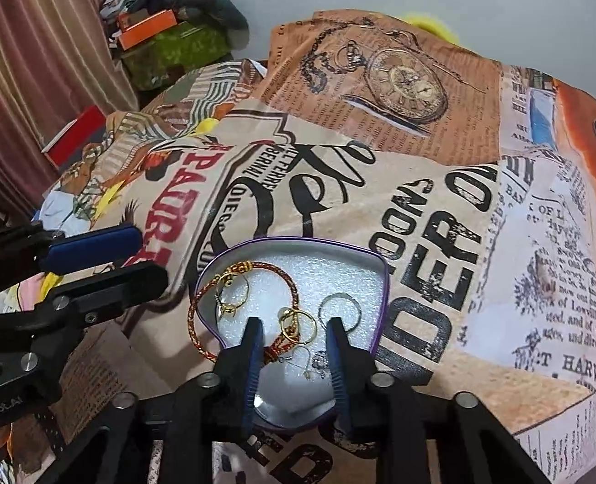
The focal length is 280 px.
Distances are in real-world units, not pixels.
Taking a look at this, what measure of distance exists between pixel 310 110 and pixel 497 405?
367mm

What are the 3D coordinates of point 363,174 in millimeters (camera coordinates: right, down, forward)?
(58, -60, 240)

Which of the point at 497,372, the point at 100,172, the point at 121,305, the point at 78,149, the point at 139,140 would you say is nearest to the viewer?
the point at 121,305

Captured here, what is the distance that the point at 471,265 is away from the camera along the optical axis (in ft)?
0.496

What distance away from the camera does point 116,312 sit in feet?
0.285

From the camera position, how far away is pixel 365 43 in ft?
1.109

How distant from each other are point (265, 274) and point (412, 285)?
8.5cm

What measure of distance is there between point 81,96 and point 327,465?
5.965 ft

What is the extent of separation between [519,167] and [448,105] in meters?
0.199

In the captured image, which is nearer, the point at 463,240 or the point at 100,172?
the point at 463,240

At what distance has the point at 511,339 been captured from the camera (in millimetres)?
120

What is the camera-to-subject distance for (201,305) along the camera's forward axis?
140 millimetres

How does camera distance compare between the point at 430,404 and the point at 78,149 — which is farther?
the point at 78,149

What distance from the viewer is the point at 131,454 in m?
0.045

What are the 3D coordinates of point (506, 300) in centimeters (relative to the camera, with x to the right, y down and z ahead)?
(12.6, 3.3, 13.4)

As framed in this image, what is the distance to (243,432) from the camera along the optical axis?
62mm

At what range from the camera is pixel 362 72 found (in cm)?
33.8

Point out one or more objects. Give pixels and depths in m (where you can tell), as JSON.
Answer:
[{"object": "purple heart-shaped tin", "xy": [384, 284], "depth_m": 0.129}, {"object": "red-and-gold bangle", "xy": [194, 321]}, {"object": "striped curtain", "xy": [25, 70]}, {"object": "red book", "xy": [76, 134], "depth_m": 0.758}, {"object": "bedspread", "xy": [437, 184], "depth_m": 0.182}, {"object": "silver ring", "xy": [339, 310]}]
